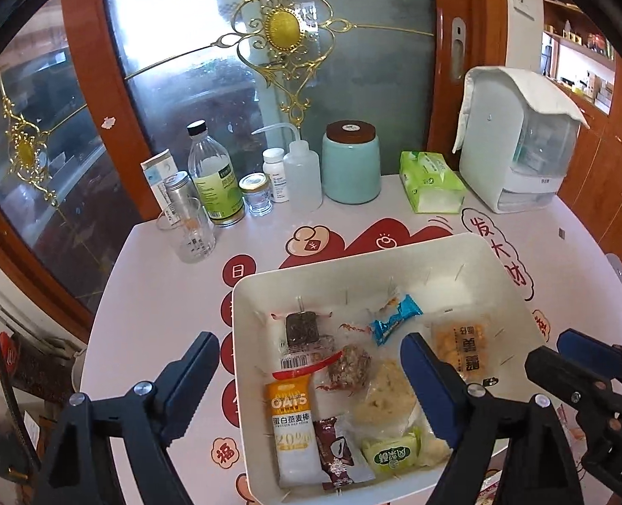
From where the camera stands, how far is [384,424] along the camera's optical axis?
208 mm

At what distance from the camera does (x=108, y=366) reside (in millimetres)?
288

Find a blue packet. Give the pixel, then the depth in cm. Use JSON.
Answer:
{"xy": [393, 319], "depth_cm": 28.9}

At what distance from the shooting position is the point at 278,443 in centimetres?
20.8

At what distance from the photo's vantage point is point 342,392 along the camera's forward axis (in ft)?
0.820

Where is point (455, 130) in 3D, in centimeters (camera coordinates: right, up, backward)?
(32.6, 28.1, -47.6)

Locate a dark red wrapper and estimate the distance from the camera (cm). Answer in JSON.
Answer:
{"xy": [336, 458], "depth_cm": 19.3}

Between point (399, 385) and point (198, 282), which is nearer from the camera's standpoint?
point (399, 385)

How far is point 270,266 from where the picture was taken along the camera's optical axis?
1.300 ft

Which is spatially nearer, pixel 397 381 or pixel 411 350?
pixel 411 350

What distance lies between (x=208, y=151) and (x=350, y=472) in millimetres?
469

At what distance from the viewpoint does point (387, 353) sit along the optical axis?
28.4cm

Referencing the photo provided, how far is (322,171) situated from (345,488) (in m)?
0.479

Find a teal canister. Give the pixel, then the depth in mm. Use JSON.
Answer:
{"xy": [351, 166], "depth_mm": 419}

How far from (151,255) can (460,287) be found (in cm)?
54.4

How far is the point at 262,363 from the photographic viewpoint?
0.906 feet

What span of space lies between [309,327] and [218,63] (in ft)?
1.482

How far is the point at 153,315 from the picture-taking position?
350mm

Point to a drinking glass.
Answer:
[190, 238]

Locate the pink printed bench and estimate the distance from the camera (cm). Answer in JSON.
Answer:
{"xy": [161, 302], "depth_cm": 36.6}

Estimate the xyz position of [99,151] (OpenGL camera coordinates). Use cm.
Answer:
(-134.2, 67.4, -115.6)

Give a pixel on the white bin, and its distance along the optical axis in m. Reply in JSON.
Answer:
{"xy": [351, 272], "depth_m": 0.295}

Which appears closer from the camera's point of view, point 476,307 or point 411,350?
point 411,350
